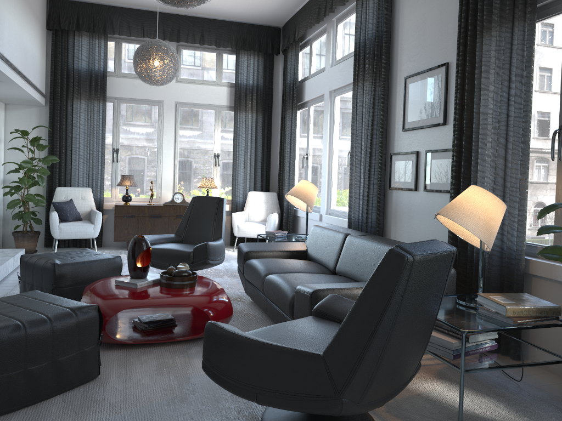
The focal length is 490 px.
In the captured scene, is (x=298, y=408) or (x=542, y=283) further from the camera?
(x=542, y=283)

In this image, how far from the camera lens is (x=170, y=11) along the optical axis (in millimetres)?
6793

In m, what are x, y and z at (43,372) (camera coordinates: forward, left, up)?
(2.14, 1.05, -0.80)

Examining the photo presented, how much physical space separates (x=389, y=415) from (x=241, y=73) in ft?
19.1

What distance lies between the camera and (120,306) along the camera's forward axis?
2783mm

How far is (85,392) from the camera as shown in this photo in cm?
225

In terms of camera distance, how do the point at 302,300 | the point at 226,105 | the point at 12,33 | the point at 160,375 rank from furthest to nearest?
the point at 226,105, the point at 12,33, the point at 302,300, the point at 160,375

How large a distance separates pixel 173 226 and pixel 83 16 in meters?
3.04

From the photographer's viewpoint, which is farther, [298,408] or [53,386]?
[53,386]

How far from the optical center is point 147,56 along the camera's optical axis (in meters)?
5.22

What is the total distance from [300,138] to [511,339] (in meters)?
4.76

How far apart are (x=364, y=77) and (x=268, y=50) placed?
2887 millimetres

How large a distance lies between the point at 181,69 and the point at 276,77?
144 cm

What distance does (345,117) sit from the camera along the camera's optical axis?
5.48 m

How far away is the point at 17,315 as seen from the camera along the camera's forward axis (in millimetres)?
2172

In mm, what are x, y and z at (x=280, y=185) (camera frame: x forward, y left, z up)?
(7151, 12, 88)

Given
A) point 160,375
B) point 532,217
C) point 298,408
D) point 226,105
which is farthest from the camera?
point 226,105

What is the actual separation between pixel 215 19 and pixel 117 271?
443 centimetres

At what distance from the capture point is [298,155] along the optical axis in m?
6.98

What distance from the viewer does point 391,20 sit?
437 centimetres

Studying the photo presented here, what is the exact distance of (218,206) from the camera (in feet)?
16.2

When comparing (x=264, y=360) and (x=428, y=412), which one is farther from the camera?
(x=428, y=412)

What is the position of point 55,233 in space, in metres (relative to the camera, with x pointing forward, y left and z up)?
(5.83, 2.71, -0.51)
